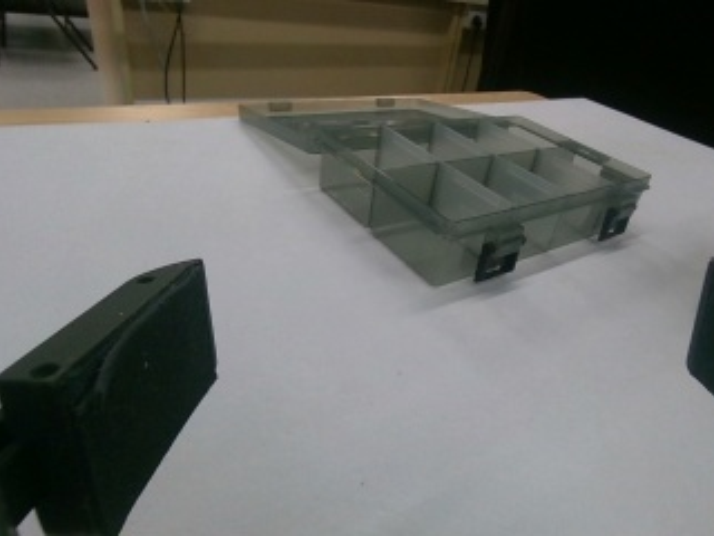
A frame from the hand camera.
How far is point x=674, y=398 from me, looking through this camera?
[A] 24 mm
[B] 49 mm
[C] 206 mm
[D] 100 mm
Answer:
C
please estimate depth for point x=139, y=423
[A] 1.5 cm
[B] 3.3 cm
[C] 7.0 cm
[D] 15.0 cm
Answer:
C
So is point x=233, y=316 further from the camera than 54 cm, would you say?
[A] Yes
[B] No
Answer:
B
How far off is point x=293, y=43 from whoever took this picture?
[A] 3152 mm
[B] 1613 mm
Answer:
B
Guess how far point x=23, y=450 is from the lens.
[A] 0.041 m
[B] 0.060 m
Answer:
B
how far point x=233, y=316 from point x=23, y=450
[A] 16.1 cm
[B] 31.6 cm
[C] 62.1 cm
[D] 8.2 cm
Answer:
A
